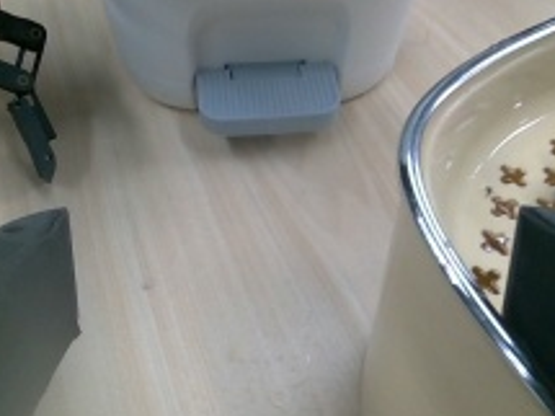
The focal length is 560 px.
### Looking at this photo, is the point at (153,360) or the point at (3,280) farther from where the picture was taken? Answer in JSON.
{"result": "point at (153,360)"}

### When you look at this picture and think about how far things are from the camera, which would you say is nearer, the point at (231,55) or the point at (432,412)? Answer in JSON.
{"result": "point at (432,412)"}

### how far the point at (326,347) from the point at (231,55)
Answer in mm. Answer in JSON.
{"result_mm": 145}

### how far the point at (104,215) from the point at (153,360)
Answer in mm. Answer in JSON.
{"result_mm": 76}

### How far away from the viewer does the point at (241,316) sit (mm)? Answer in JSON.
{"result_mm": 233}

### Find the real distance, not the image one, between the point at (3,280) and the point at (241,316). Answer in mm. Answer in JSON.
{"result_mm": 175}

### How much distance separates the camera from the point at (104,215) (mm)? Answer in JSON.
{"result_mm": 258}

